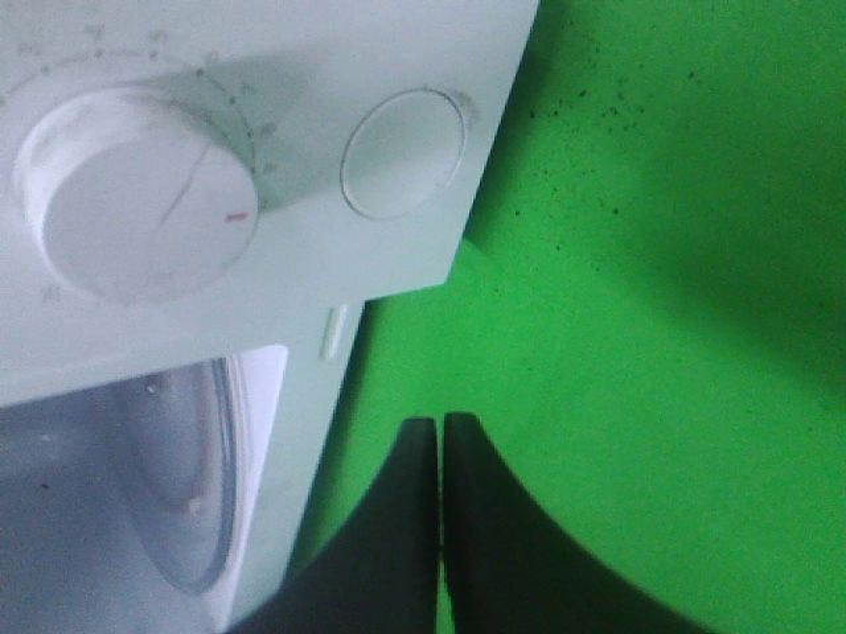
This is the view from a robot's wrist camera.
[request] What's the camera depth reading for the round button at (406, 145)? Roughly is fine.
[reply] 6 in
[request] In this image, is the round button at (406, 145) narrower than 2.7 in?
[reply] yep
